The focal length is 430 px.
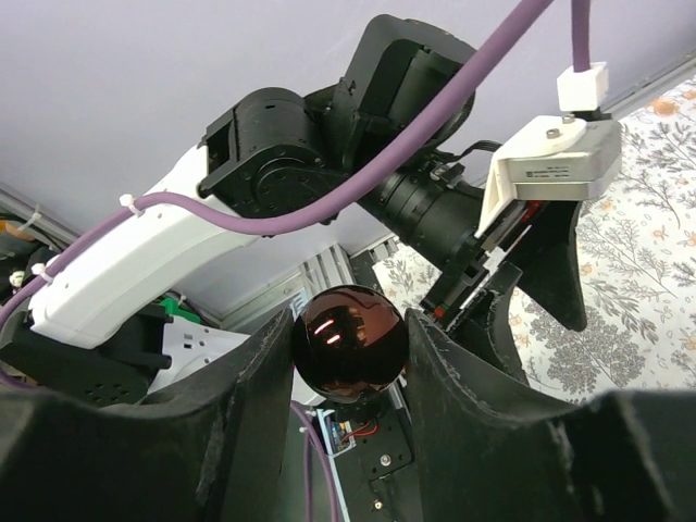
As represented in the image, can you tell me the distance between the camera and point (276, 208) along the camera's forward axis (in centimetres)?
25.5

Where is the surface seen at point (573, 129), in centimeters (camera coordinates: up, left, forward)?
(6.1, -10.0, 19.0)

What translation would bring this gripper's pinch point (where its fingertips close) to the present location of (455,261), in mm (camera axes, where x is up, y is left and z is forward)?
(22, -62, 102)

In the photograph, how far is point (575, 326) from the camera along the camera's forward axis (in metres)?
0.317

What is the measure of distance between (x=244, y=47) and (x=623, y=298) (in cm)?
57.0

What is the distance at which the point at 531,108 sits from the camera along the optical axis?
70.3cm

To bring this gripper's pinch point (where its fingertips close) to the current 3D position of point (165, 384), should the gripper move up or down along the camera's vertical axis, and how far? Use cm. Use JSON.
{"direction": "down", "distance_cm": 8.6}

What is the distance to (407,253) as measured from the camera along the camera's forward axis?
2.383ft

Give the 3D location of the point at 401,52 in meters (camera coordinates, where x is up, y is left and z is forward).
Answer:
(0.112, -0.026, 0.223)

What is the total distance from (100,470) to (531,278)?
1.080 ft

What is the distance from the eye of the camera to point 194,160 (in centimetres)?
27.0

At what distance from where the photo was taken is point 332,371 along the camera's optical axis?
0.121 m

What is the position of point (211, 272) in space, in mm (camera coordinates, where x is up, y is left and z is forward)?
(-12, 257, 778)

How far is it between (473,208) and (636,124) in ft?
1.865

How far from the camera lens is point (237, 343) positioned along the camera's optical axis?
17.17 inches

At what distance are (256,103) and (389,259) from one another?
500 mm

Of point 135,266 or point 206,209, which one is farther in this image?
point 135,266

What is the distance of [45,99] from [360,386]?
0.577 meters

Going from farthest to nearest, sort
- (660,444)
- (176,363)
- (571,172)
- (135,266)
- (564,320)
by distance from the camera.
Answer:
(176,363)
(564,320)
(135,266)
(571,172)
(660,444)

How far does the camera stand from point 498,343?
232mm

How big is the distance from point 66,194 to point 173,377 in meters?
0.384

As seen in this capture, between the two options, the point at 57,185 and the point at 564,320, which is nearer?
the point at 564,320

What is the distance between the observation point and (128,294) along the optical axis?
29.8cm

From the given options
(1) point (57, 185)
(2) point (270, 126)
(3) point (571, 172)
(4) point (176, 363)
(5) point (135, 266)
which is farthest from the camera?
(1) point (57, 185)

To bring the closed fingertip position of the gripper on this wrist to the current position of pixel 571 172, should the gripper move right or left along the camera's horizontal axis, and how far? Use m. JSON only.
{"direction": "right", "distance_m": 0.097}

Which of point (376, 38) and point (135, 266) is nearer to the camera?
point (376, 38)

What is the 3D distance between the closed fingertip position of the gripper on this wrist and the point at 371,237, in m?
0.659
